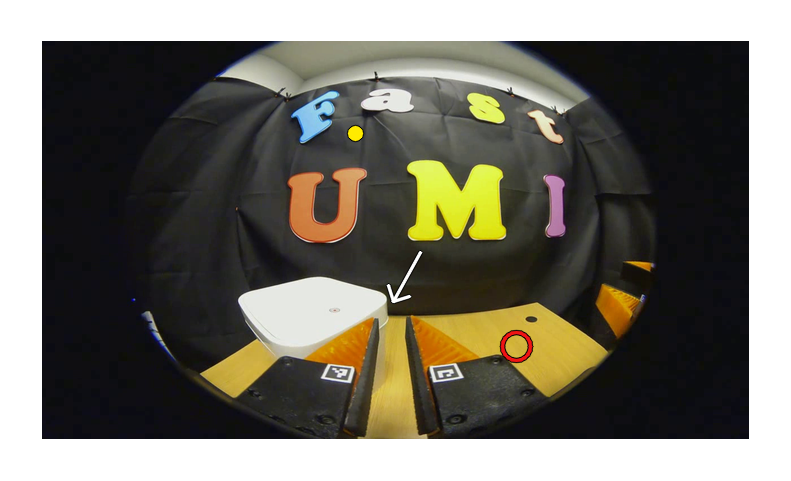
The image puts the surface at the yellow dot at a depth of 510 mm.
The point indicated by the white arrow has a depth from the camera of 544 mm.
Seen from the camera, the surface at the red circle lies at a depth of 351 mm.
